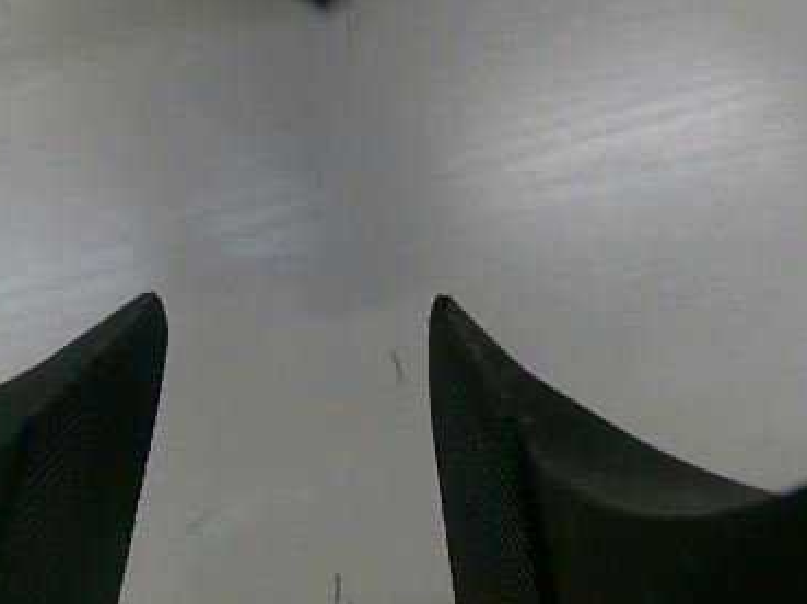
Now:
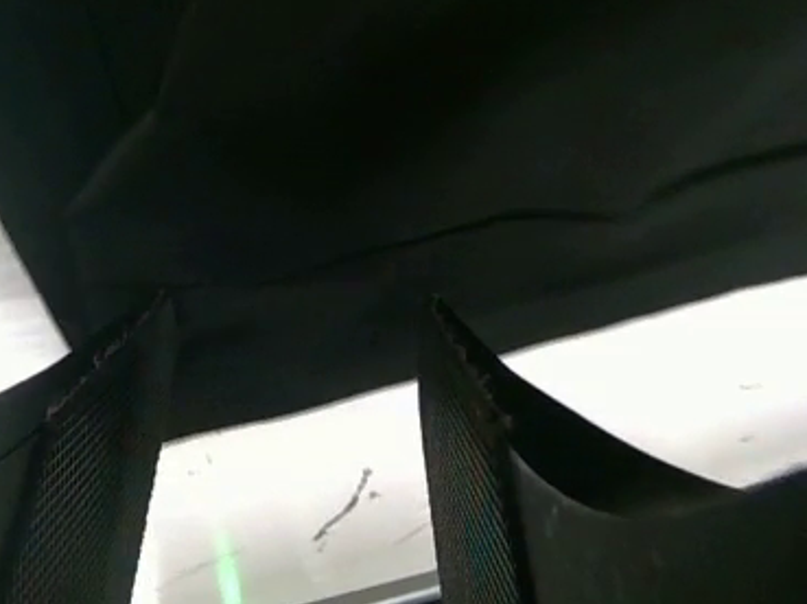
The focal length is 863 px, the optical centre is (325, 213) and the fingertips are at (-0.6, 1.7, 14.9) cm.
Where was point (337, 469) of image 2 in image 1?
[313, 579]
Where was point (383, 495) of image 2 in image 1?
out of view
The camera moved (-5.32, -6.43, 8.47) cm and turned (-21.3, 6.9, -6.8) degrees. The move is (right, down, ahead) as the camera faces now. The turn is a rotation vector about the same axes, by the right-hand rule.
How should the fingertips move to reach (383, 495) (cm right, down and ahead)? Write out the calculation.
In image 1: out of view, so can't triangulate
Depth: about 23.8 cm
Right of the camera = (x - centre x) * depth / focal length = (383 - 325) * 23.8 / 863 = 1.6 cm
Down from the camera = (y - centre y) * depth / focal length = (495 - 213) * 23.8 / 863 = 7.8 cm
From the fingertips = (right, down, depth) - fingertips = (1.6, 7.8, 23.8) - (-0.6, 1.7, 14.9) = (2.2, 6.1, 8.9) cm
Between the fingers? no
